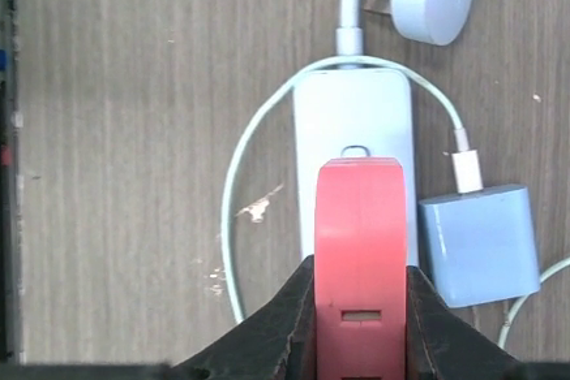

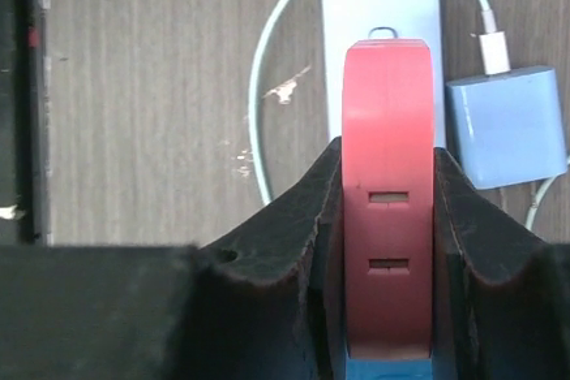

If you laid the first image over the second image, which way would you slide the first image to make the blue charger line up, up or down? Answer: up
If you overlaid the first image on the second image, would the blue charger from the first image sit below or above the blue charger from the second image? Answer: below
